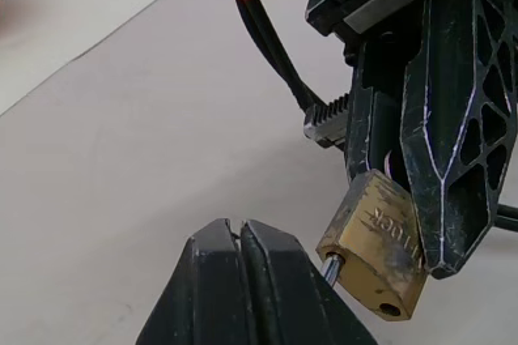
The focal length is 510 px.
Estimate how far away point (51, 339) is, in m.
0.208
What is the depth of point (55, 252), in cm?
24.7
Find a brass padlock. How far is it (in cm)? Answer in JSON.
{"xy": [372, 230], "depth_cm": 9.9}
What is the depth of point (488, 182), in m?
0.105
